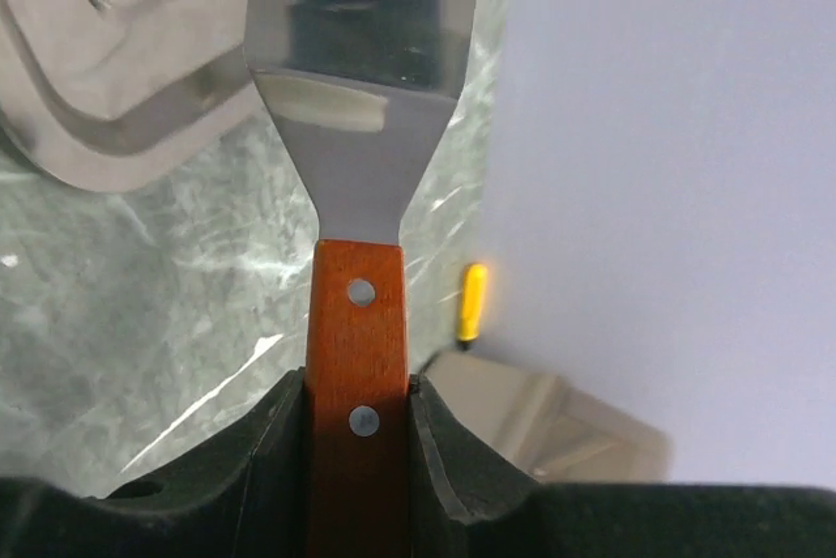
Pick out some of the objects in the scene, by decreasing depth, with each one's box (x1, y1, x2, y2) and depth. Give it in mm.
- yellow marker: [457, 263, 487, 350]; 532 mm
- beige box: [426, 352, 671, 482]; 446 mm

